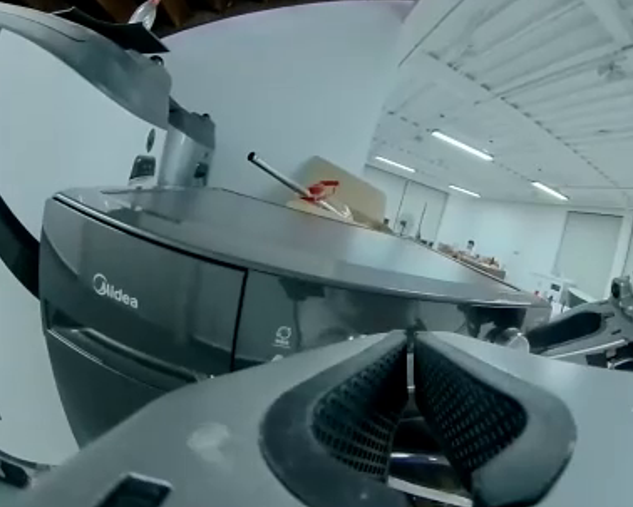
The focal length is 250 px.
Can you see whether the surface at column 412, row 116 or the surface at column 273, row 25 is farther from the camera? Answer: The surface at column 412, row 116
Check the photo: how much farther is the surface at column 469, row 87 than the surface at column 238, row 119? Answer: Approx. 0.51m
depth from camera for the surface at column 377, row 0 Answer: Approx. 1.19m
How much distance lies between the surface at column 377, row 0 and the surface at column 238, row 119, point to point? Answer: Approx. 1.25m
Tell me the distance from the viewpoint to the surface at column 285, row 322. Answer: Approx. 0.20m
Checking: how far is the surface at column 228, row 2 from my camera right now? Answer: Approx. 1.10m
